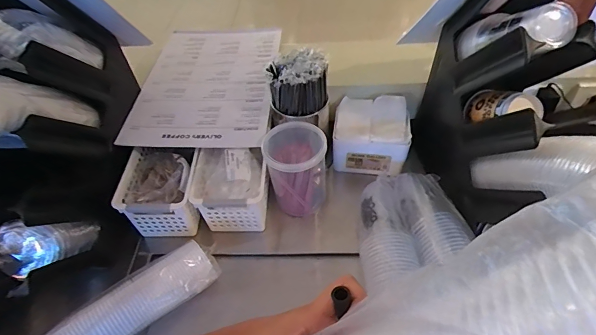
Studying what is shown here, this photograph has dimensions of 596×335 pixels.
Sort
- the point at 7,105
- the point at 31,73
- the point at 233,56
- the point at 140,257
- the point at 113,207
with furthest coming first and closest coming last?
the point at 233,56
the point at 140,257
the point at 113,207
the point at 31,73
the point at 7,105

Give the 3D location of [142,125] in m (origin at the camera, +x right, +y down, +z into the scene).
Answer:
(-0.308, -0.084, 0.747)

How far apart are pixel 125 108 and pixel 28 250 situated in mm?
292

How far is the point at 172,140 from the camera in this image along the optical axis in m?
0.73

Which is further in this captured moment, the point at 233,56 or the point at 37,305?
the point at 233,56

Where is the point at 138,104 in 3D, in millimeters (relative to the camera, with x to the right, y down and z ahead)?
(-322, -128, 762)

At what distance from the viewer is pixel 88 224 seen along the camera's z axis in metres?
0.65

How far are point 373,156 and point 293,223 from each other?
8.72 inches

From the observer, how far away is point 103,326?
54.9 cm

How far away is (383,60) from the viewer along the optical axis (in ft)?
2.92

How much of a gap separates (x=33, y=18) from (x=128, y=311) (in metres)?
0.48

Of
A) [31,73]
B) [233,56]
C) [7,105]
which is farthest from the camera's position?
[233,56]

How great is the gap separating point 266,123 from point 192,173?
17.3cm

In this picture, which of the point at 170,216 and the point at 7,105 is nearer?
the point at 7,105

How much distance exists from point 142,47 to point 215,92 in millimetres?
190

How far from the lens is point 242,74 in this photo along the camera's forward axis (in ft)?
2.74

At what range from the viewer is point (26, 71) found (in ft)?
1.83

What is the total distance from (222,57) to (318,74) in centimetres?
30.4

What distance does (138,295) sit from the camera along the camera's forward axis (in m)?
0.59

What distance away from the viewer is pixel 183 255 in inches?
24.77

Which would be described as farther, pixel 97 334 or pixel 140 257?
pixel 140 257

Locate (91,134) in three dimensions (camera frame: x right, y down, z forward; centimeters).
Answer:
(-37.1, -6.0, 67.7)

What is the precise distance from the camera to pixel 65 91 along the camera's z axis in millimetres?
636
